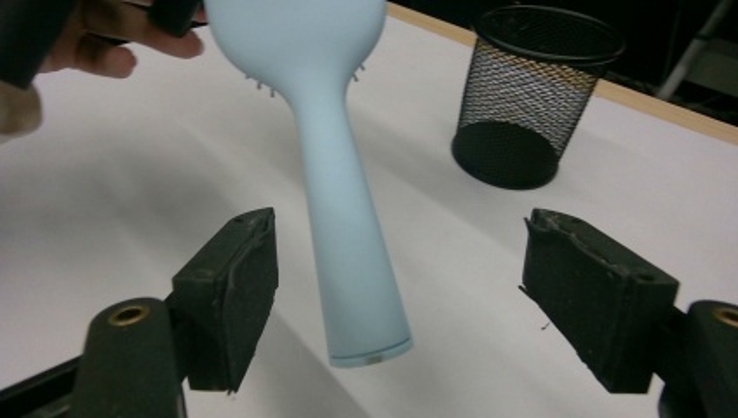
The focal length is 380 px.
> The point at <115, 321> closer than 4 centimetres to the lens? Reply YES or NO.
NO
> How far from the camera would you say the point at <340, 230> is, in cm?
Measured from the camera, the point at <340, 230> is 12.0 centimetres away.
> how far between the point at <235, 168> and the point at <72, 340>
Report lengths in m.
Straight-line distance, the point at <235, 168> to the point at <72, 340>: 0.141 metres.
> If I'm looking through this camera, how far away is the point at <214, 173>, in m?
The camera is separated from the point at <214, 173> by 0.271 metres.
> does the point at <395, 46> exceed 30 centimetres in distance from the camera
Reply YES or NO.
YES
